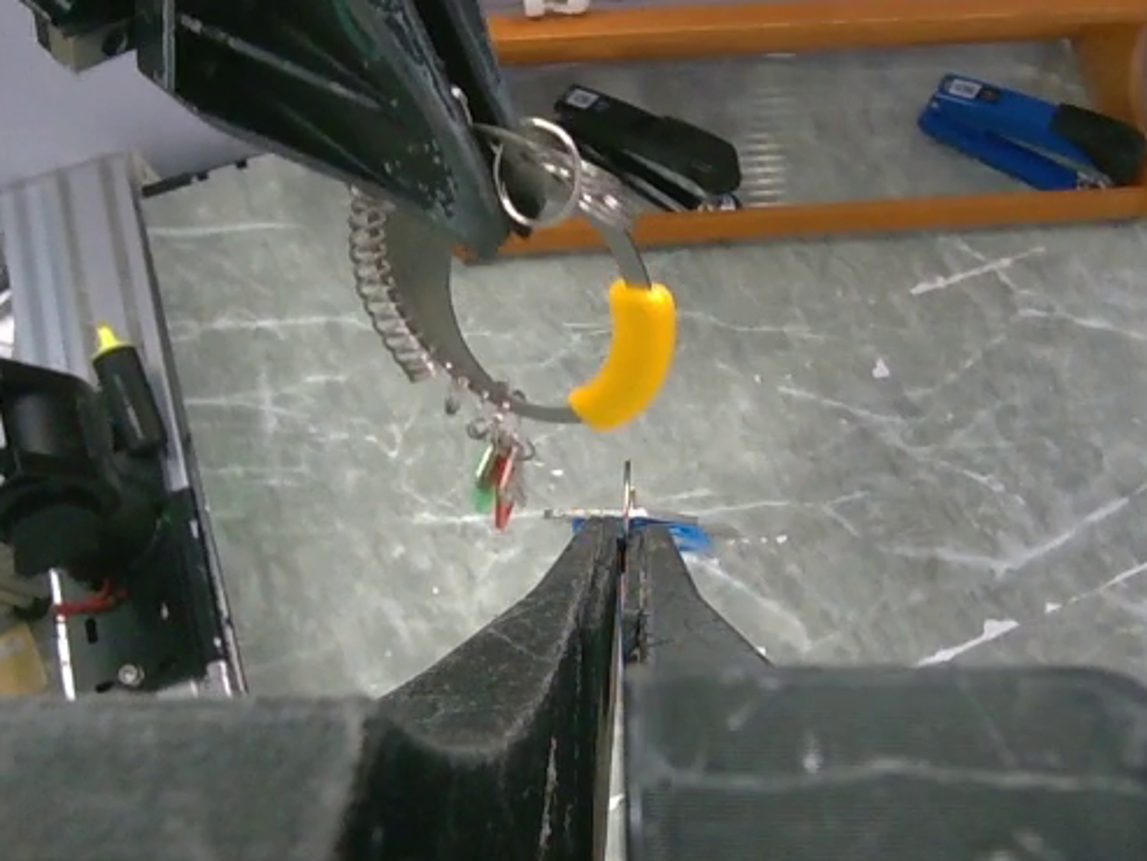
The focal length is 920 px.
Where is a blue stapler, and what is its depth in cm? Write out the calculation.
Position in the image: (1048, 143)
Opposite edges: (924, 112), (1144, 170)
Size in the image = sqrt((1144 - 924)**2 + (170 - 112)**2) = 228 px
True size ~ 15.6 cm
Distance = focal length * true size / size in the image = 920 * 15.6 / 228 = 62.9 cm
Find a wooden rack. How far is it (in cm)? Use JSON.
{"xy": [1108, 19], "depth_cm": 52.7}
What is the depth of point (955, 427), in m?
0.593
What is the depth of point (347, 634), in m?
0.538
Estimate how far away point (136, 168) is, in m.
0.672
